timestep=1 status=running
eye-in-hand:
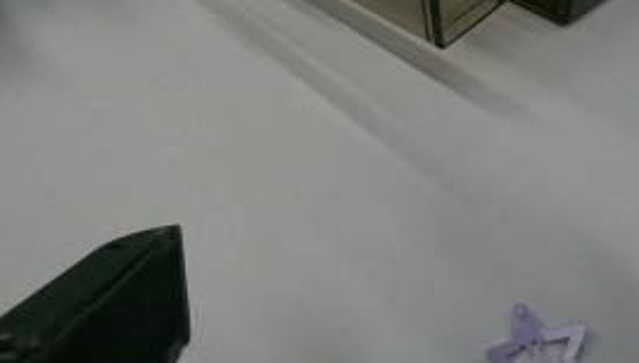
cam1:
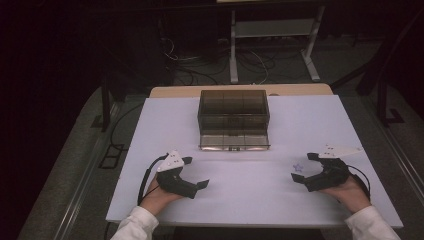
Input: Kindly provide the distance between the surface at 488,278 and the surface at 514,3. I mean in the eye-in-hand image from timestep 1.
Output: 0.148 meters
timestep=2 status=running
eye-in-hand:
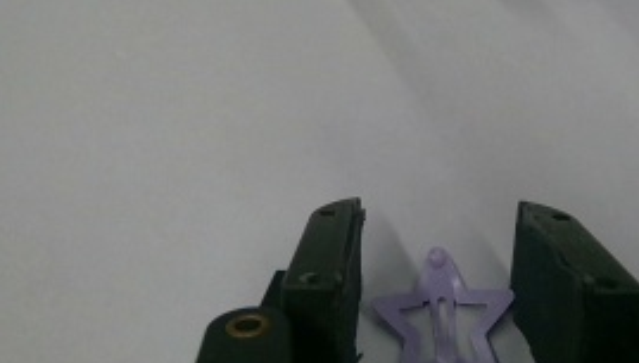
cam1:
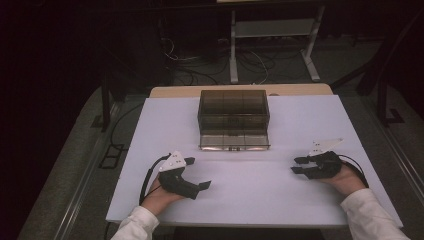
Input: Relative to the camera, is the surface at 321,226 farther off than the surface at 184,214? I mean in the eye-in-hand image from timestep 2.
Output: No
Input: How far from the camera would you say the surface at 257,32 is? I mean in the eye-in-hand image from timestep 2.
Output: 0.150 meters
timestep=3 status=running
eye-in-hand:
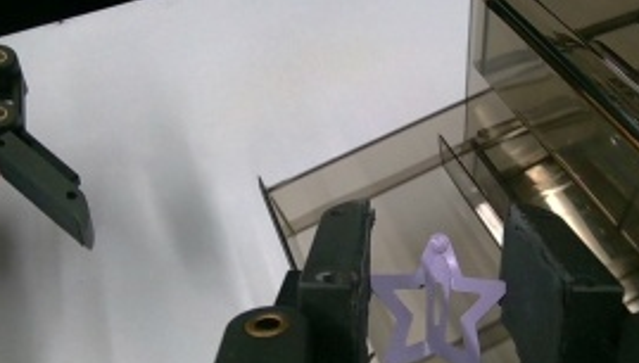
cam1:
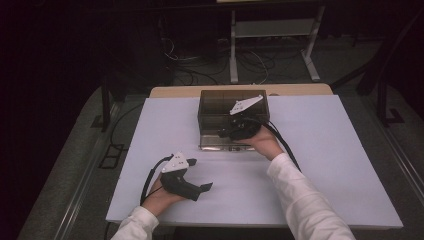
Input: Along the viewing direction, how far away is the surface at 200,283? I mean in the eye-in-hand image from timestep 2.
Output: 0.114 meters
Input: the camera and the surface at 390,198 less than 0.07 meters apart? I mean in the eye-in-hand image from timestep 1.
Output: No
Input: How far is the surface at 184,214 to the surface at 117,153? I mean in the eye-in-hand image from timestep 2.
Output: 0.026 meters
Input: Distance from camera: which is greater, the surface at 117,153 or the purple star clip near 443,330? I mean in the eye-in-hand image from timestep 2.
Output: The surface at 117,153
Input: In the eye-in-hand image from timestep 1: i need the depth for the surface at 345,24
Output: 0.248 meters
